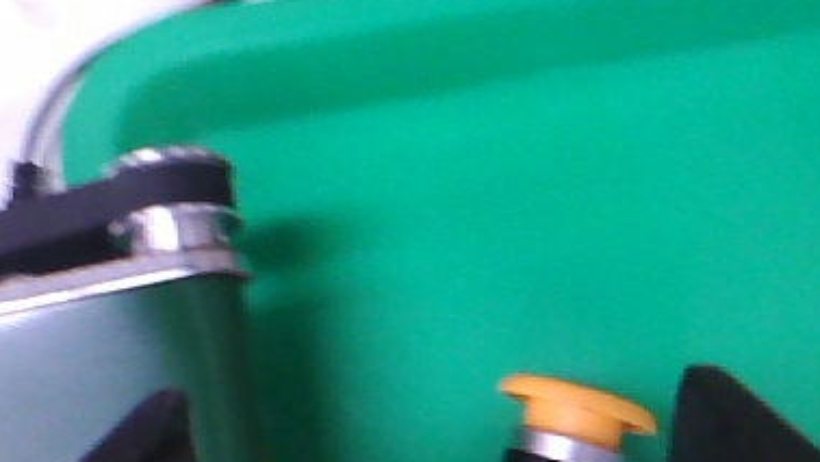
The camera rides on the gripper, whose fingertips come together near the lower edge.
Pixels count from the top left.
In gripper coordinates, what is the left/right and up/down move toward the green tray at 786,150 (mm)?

It's 101 mm right and 31 mm down in the gripper's frame.

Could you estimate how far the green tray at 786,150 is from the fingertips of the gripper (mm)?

Distance is 215 mm.

